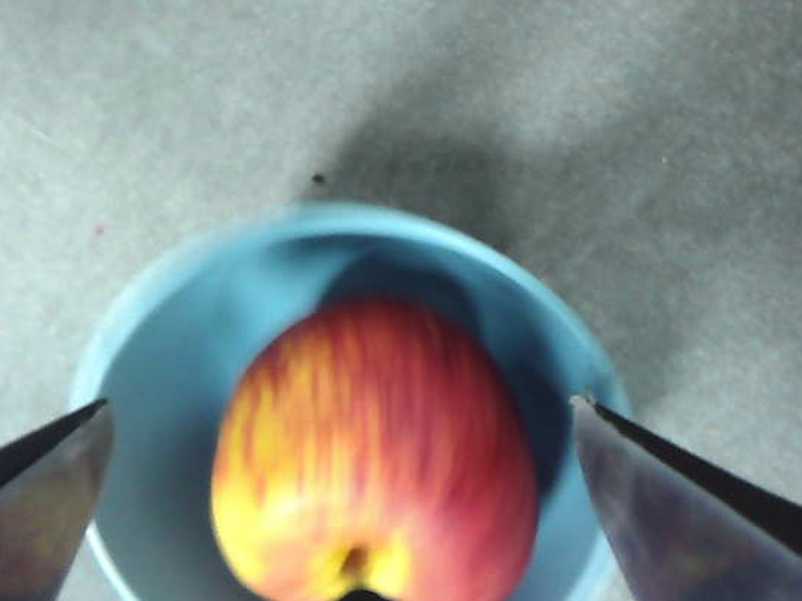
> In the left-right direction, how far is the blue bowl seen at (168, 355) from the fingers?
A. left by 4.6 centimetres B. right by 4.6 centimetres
A
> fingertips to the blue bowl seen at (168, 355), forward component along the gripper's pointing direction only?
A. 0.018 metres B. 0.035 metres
B
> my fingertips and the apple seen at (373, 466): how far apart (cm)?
1.1 centimetres.
